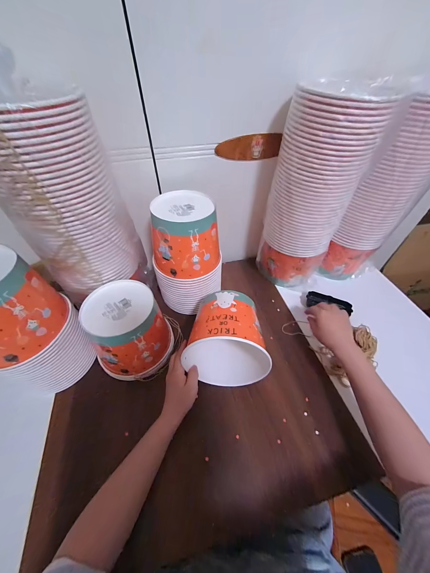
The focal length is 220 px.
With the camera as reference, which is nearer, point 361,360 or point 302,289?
point 361,360

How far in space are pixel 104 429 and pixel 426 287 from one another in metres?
1.639

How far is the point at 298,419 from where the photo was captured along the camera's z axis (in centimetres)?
42.1

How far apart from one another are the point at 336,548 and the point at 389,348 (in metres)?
0.515

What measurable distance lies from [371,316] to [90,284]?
2.571 ft

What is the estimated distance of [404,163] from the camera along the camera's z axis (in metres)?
0.403

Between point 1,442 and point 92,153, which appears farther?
point 1,442

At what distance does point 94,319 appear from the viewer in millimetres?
388

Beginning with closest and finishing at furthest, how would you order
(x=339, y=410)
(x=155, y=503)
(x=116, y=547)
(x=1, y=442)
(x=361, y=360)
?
1. (x=116, y=547)
2. (x=155, y=503)
3. (x=361, y=360)
4. (x=339, y=410)
5. (x=1, y=442)

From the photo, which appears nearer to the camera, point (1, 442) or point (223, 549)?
point (223, 549)

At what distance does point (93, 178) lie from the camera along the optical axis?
33.3 cm

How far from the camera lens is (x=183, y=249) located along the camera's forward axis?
429mm

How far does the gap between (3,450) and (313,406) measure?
76.9cm

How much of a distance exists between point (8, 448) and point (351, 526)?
0.877 m

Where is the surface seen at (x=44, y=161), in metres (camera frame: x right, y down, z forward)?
(-0.215, -0.158, 0.278)

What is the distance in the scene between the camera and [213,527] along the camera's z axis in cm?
33.1

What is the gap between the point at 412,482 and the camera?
0.957 feet

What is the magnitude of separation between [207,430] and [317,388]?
0.780ft

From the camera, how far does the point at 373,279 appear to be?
2.191 feet

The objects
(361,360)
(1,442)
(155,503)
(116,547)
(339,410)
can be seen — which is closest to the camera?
(116,547)

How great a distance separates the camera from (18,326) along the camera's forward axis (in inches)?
12.54

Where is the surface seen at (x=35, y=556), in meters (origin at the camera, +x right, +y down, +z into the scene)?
(-0.246, 0.371, 0.303)

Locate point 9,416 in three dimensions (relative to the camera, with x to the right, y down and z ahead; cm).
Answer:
(-53.0, 33.7, 56.8)
